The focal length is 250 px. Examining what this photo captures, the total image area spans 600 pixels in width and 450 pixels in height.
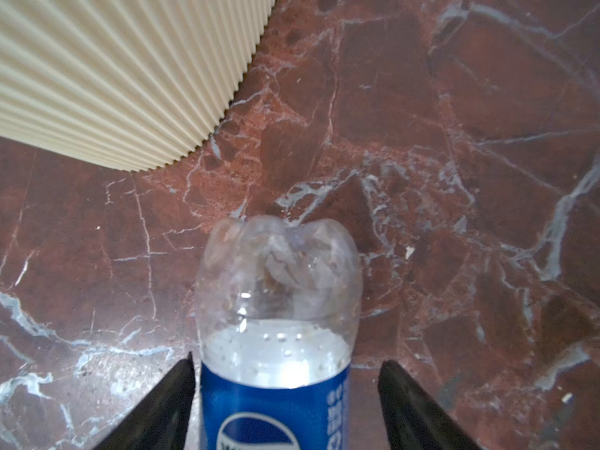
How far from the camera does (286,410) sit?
7.7 centimetres

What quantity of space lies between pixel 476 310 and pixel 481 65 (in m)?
0.119

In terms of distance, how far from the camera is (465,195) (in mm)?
137

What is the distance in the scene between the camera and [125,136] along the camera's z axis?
0.305 feet

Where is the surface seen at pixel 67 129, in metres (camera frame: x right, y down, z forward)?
(-0.075, -0.029, 0.077)

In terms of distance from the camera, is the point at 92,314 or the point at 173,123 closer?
the point at 173,123

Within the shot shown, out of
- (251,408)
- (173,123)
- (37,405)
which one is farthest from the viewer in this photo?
(37,405)

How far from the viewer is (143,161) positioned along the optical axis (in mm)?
119

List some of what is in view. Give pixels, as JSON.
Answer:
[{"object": "clear blue-labelled plastic bottle", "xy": [275, 311]}]

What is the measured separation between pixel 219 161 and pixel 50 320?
12.2cm

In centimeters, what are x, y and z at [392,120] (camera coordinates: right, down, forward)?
(4.8, -5.2, 13.8)

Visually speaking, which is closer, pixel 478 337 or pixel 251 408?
pixel 251 408

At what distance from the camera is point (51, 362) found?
0.127m

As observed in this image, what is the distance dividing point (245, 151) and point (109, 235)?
85 mm

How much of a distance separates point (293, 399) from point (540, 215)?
0.489 feet

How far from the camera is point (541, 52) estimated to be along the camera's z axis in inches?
5.55

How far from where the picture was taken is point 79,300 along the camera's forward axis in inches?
5.07

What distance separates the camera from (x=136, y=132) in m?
0.094
